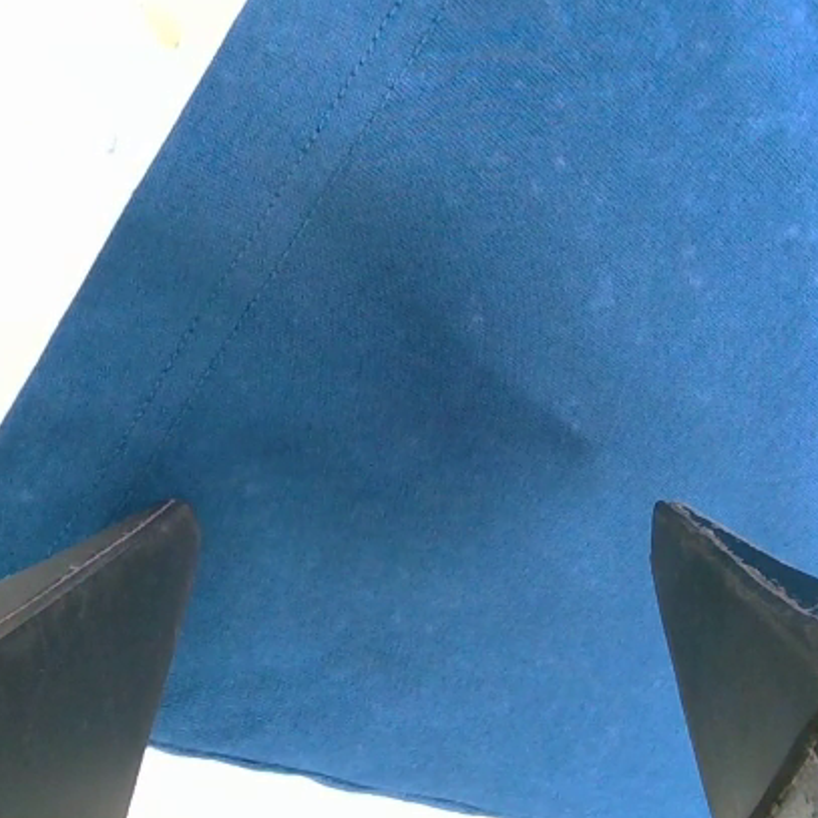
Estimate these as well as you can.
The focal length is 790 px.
The side of the gripper that the blue cloth @ x=545, y=220 is on is the right.
From the viewpoint of this photo, the blue cloth @ x=545, y=220 is 14.6cm away.
